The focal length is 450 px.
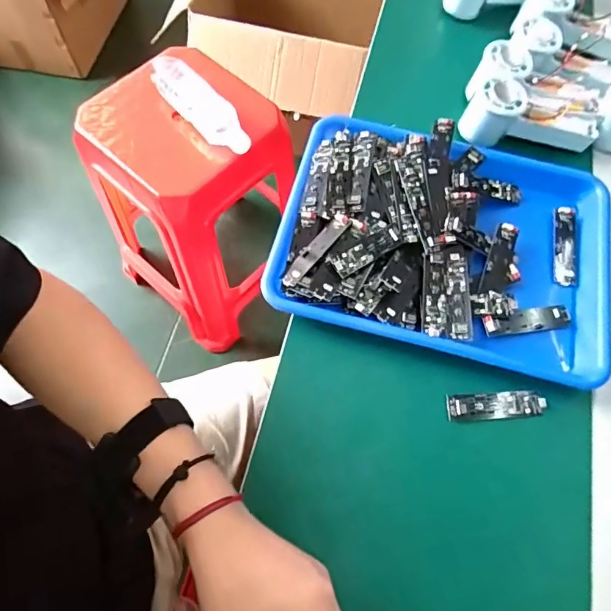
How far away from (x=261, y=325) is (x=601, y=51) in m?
0.888

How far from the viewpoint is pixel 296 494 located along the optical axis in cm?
39.6

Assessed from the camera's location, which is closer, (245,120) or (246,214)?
(245,120)

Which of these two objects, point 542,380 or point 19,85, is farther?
point 19,85

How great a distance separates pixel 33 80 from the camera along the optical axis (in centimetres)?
155.6

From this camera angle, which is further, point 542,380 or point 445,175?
point 445,175

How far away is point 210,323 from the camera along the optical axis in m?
1.110

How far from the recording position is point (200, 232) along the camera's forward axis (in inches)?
33.35

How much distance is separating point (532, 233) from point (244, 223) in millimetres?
1004

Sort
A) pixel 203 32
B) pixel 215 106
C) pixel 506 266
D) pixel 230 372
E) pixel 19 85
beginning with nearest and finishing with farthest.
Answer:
pixel 506 266, pixel 230 372, pixel 215 106, pixel 203 32, pixel 19 85

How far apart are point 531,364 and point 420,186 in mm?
208

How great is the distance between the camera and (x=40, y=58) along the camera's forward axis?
1.474 m

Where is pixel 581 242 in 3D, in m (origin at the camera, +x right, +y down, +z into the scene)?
(0.301, -0.068, 0.492)

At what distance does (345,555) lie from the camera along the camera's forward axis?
381mm

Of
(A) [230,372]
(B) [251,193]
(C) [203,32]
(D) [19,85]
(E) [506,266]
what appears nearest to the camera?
(E) [506,266]

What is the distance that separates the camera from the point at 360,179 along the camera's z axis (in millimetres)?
476

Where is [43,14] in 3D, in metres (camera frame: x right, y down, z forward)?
(-0.766, -0.850, 1.319)

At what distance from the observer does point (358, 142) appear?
0.488 metres

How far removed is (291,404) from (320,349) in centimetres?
5.9

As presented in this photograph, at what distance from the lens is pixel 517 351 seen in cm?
43.2

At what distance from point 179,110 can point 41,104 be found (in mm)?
1090

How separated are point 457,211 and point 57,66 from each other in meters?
1.569

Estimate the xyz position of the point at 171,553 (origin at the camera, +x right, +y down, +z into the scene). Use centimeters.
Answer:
(-15.5, 28.6, 52.2)
